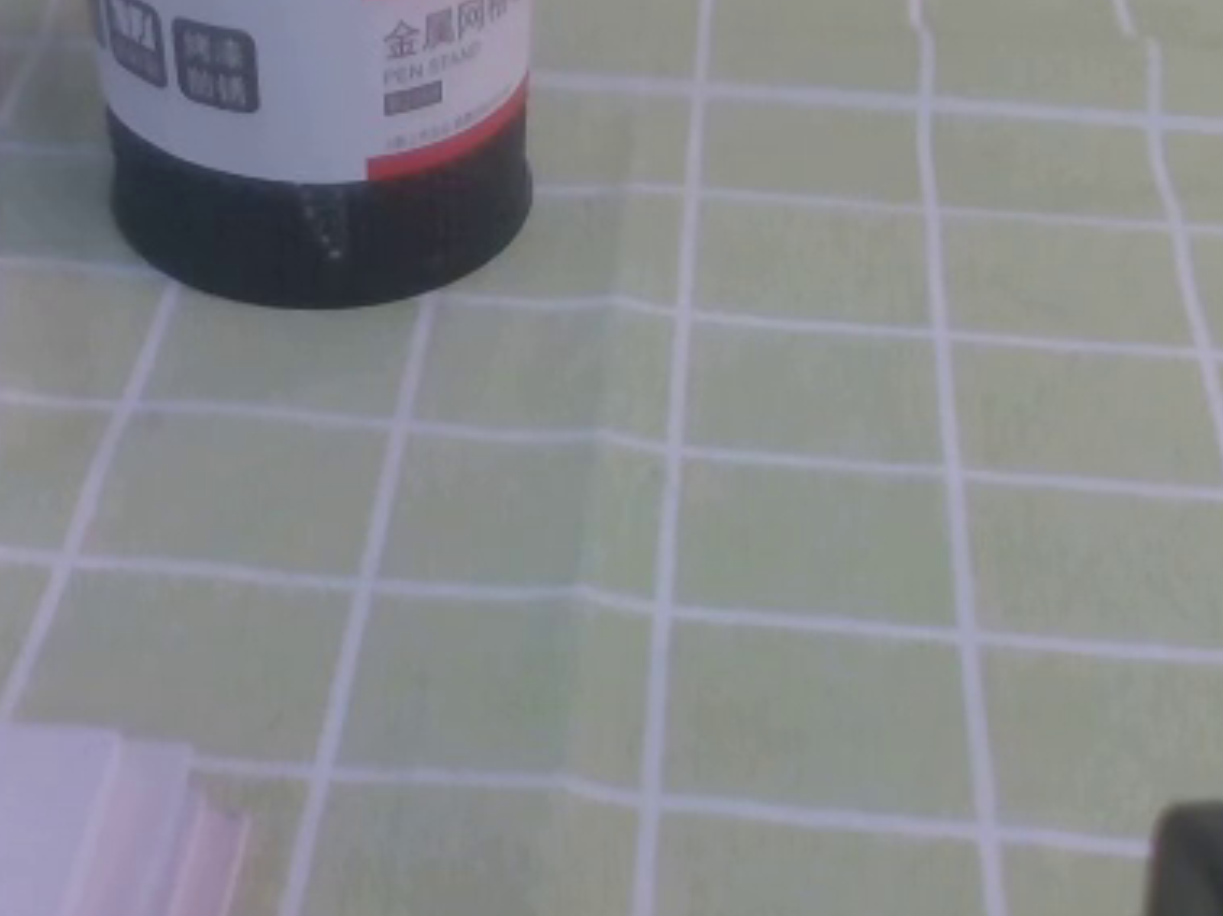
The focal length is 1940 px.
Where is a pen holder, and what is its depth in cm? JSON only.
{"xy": [308, 59], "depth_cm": 32.6}
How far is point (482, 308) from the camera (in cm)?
36.1
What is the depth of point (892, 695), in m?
0.29
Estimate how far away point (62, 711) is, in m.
0.29
